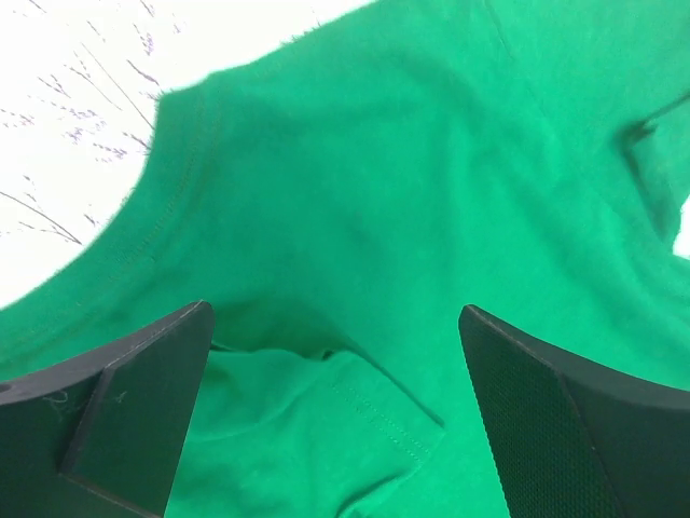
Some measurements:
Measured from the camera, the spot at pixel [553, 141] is 21.8 centimetres away.
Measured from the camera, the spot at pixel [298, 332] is 21.3 centimetres away.
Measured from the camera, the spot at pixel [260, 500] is 21.9 centimetres away.
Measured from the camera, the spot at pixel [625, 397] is 7.0 centimetres away.
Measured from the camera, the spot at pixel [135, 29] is 18.9 centimetres away.
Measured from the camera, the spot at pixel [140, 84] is 19.1 centimetres away.
